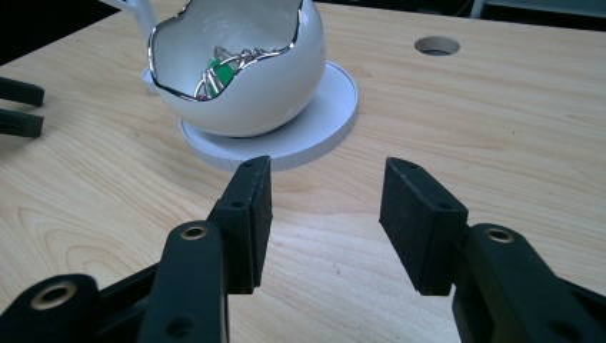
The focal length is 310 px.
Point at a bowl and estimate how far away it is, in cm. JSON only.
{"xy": [236, 52], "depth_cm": 28.9}
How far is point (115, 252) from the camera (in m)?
0.212
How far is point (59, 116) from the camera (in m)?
0.339
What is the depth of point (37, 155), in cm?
29.7
